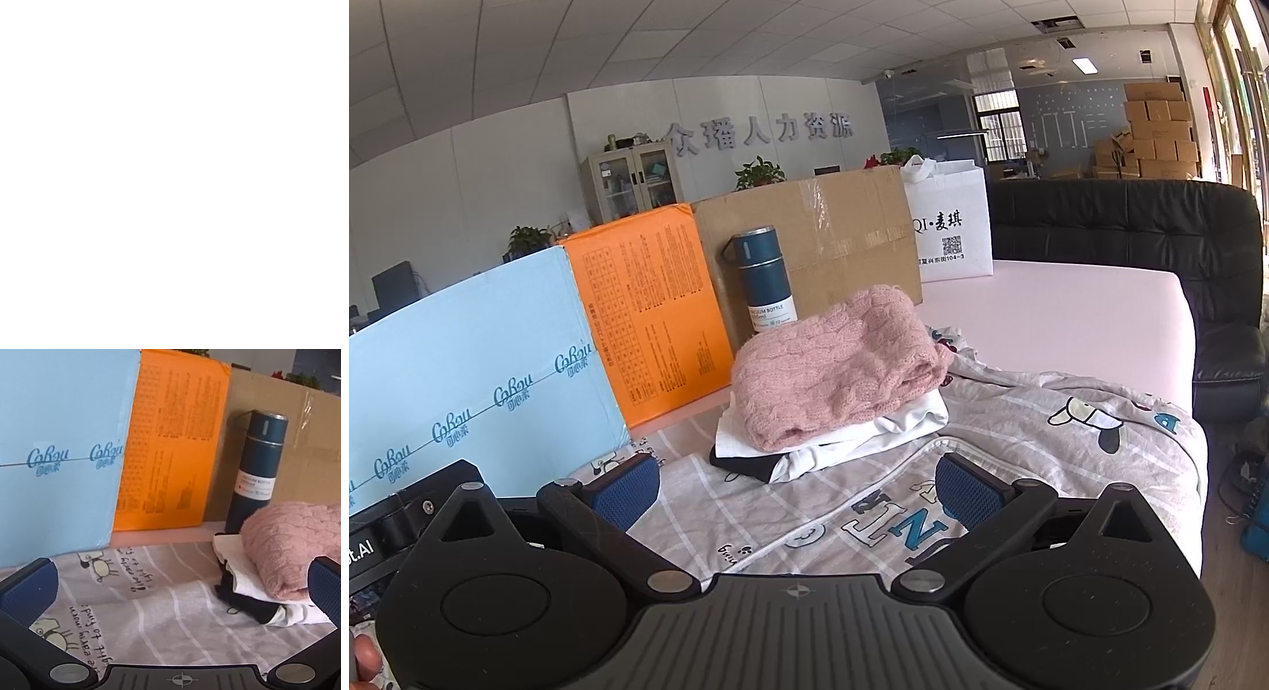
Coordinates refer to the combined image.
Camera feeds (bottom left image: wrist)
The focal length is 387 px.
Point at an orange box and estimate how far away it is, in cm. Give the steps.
Location: (177, 438)
Endpoints: (166, 529), (179, 351)
Apparent size = √((179 - 166)² + (529 - 351)²) = 178 px
True size ≈ 28.6 cm
Depth = focal length × true size / apparent size = 387 × 28.6 / 178 = 62.2 cm
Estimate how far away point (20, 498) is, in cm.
38.2
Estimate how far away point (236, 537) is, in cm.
55.9
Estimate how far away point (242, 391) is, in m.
0.644
